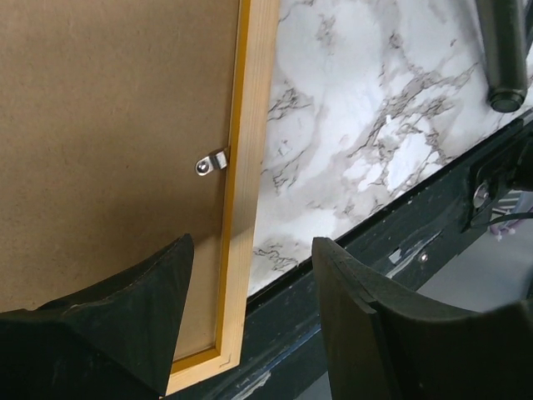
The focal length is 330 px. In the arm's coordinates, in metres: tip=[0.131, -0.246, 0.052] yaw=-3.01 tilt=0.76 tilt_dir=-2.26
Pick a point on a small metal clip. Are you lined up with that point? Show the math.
Small metal clip: pixel (211, 164)
Going straight down, the gripper lands at: (227, 225)
Offset right in the image ≈ -0.006 m
Offset up in the image ≈ 0.032 m
Image right, in the arm's axes = (cos(yaw), sin(yaw)) = (cos(-3.01), sin(-3.01)) = (-0.991, -0.131)
Image up, in the arm's axes = (-sin(yaw), cos(yaw)) = (0.131, -0.991)
Move = offset right × image right + offset up × image up = -0.006 × (-0.991, -0.131) + 0.032 × (0.131, -0.991) = (0.010, -0.031) m
Goal = tip + move = (0.131, -0.246) + (0.010, -0.031) = (0.141, -0.277) m
Length of the move = √(0.010² + (-0.031)²) = 0.033 m
Lined up (within 0.02 m)? 0.033 ≥ 0.02, so no
